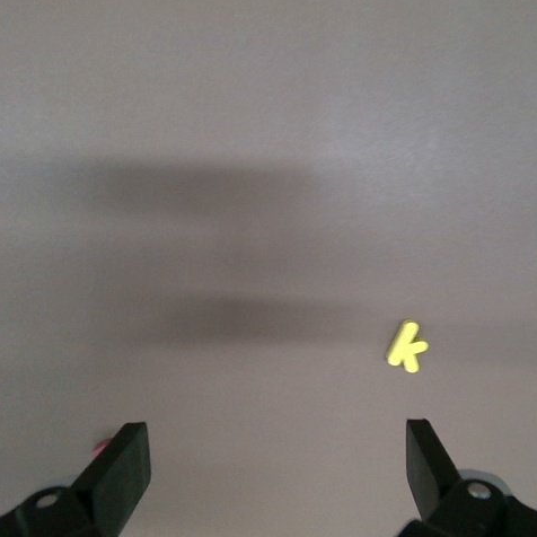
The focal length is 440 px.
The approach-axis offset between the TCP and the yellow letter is 5 inches.
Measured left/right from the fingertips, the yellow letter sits 3 inches right.
